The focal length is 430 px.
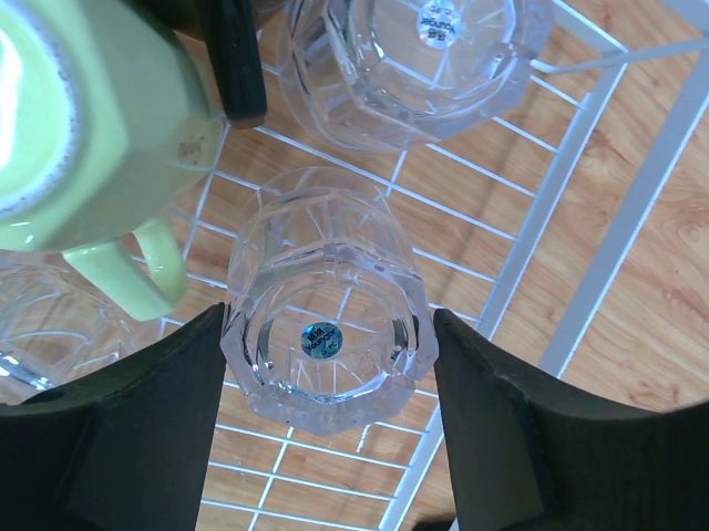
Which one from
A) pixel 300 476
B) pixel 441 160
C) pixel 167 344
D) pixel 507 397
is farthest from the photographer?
pixel 300 476

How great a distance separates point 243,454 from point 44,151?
10.43 inches

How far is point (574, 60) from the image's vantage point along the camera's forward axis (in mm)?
265

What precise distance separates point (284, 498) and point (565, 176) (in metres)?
0.289

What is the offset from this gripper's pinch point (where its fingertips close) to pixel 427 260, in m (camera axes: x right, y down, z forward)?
(0.056, -0.021, 0.136)

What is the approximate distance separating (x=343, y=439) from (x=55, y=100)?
0.285 metres

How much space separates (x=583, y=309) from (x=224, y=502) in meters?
0.274

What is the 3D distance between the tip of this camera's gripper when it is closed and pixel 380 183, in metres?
0.135

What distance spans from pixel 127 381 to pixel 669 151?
0.690 ft

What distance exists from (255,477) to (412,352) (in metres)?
0.237

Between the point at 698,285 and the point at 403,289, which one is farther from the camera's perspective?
the point at 698,285

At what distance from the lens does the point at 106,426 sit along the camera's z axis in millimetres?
71

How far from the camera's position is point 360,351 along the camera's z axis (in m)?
0.130

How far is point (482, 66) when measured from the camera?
0.411ft

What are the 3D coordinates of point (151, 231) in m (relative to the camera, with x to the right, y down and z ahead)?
(-0.083, -0.013, 0.179)

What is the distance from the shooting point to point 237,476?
11.96 inches

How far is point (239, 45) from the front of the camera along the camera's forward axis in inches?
5.04

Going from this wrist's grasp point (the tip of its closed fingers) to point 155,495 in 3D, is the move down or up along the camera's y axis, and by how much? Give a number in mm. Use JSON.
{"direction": "down", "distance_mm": 29}

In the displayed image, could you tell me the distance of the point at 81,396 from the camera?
0.244ft

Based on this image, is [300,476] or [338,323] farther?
[300,476]

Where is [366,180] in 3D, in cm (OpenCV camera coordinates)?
(0.9, -5.0, 26.1)

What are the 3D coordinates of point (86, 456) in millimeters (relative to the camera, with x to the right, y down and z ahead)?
(-41, 30, 66)

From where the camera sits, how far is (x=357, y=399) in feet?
0.427

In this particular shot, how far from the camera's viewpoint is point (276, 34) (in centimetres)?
22.7

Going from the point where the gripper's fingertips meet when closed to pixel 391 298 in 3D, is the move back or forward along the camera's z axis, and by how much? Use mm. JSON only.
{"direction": "back", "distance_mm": 22}

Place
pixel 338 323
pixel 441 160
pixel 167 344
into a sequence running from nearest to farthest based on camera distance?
pixel 167 344
pixel 338 323
pixel 441 160
